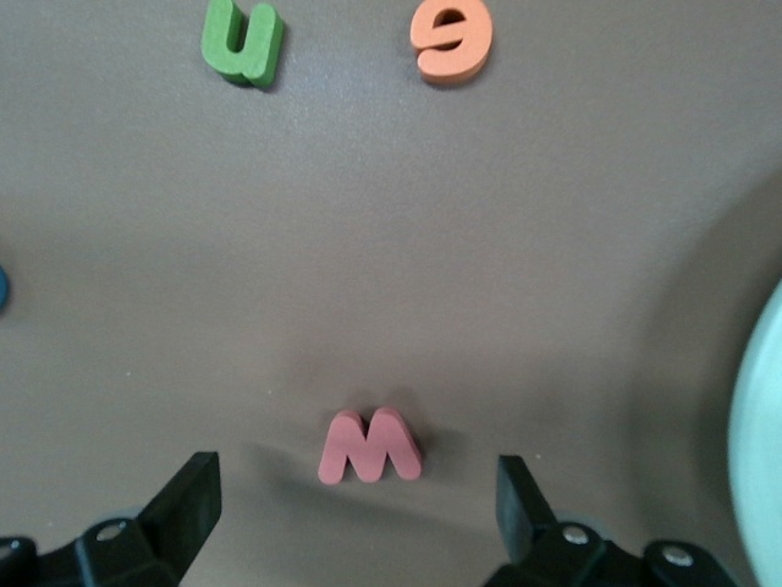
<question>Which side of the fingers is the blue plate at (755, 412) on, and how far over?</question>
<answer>The arm's lateral step to align the jaws with the blue plate at (755, 412) is 11.1 centimeters right.</answer>
